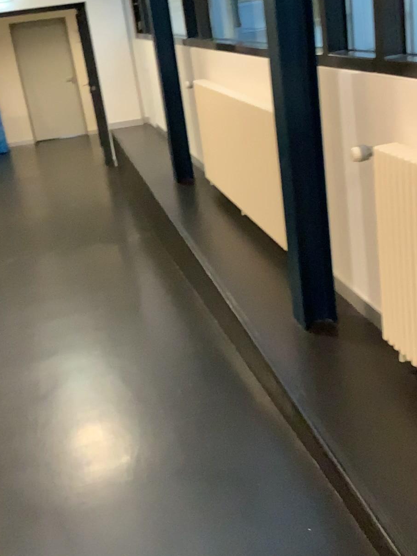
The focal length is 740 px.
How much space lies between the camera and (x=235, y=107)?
167 inches

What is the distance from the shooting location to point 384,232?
2.48 metres

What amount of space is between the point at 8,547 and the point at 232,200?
2858 mm

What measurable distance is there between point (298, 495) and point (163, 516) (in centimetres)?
44

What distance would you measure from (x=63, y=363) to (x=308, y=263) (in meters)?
1.46

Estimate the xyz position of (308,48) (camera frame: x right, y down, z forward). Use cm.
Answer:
(40, -90, 288)

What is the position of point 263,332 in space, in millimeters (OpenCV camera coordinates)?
(243, 239, 3234)

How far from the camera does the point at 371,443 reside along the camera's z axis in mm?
2370

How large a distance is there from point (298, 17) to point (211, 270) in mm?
1703

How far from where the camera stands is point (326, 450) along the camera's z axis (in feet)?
7.87

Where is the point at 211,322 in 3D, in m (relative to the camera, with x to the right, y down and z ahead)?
(0.02, 0.24, 4.05)

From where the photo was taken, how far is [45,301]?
4906 millimetres

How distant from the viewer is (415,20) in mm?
2645

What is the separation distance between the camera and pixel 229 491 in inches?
96.9

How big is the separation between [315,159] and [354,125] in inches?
8.8

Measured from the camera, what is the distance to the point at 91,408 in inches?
129

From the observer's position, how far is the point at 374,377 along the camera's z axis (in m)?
2.74
